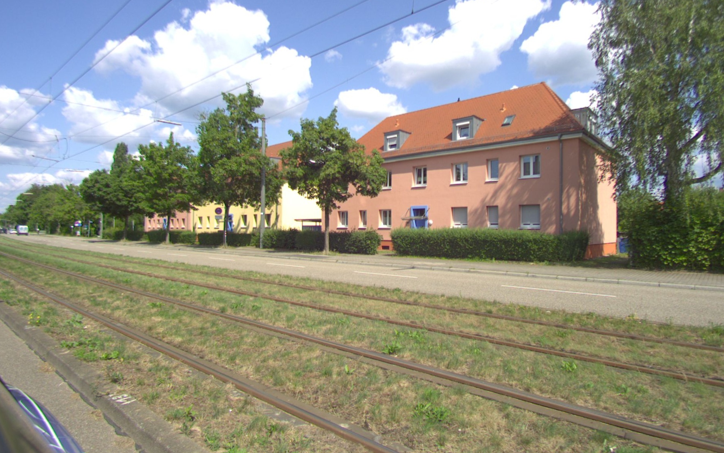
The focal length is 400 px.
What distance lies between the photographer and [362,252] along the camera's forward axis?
26253 millimetres

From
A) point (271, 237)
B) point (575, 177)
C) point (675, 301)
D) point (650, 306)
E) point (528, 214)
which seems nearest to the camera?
point (650, 306)

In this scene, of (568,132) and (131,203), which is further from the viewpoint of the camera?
(131,203)

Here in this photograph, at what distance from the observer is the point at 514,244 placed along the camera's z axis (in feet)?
64.2

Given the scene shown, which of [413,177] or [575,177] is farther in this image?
[413,177]

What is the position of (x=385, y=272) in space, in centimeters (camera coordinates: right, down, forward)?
(103, 191, 1738)

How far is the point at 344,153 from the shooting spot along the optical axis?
25.4 m

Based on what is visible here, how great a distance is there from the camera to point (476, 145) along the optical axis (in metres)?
25.0

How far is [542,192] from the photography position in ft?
73.9

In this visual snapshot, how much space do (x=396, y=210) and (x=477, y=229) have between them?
649cm

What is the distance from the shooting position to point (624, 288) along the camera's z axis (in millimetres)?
12166

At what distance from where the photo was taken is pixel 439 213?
88.6ft

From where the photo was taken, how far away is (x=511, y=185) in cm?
2374

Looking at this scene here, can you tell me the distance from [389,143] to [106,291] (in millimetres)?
23909

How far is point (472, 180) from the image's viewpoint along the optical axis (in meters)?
25.4

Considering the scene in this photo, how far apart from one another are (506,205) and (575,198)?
12.4ft

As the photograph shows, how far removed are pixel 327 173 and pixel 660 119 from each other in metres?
16.1

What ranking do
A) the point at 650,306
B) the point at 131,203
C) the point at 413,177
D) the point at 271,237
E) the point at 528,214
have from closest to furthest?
the point at 650,306 < the point at 528,214 < the point at 413,177 < the point at 271,237 < the point at 131,203

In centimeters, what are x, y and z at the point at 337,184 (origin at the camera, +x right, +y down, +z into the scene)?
(-154, -260, 2564)

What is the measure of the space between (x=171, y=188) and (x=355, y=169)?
91.1 ft

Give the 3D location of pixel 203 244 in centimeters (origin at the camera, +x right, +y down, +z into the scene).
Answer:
(-1619, 182, 4152)

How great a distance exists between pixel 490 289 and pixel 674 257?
9346 mm

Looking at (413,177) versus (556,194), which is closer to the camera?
(556,194)
